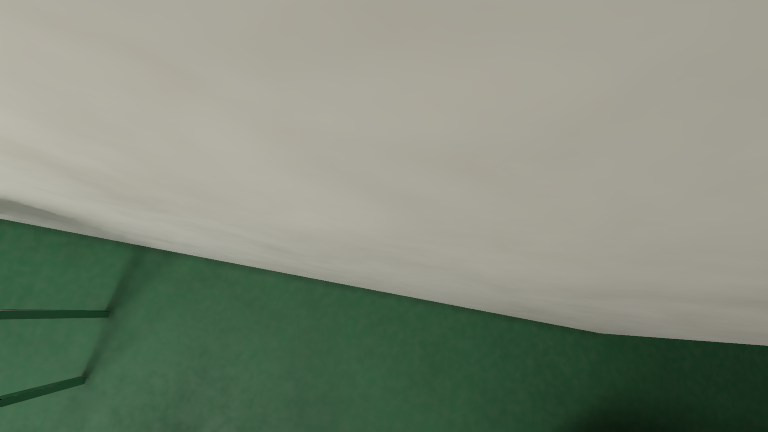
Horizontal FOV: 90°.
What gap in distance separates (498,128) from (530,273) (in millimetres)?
605

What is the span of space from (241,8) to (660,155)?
0.303m

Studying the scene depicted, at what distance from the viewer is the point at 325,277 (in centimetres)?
182.2

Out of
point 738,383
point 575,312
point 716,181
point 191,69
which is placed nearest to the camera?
point 191,69

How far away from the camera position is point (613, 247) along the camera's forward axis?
53.1cm

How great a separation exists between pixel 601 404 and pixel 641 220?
2085 mm

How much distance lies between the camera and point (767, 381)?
2174mm

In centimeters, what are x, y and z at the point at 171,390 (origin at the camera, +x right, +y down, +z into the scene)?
(-99.9, 82.0, 180.8)

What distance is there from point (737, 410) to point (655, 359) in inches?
20.42

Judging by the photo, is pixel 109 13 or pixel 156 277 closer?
pixel 109 13

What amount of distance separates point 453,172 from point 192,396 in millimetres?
1946

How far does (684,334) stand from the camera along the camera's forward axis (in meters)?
1.427

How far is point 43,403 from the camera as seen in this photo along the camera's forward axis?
1.735m

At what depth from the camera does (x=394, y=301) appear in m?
2.033

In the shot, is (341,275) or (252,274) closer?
(341,275)

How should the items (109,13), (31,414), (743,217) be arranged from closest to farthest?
1. (109,13)
2. (743,217)
3. (31,414)

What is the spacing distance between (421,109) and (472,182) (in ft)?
0.456

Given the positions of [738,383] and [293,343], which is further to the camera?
[738,383]

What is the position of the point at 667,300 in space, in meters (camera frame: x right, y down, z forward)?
(0.617, 0.184, 0.837)

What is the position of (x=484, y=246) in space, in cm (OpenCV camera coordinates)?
(17.2, 5.2, 65.9)

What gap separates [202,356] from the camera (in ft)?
6.100

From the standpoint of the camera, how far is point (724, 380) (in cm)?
214.5

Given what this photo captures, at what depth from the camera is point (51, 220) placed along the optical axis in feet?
5.057
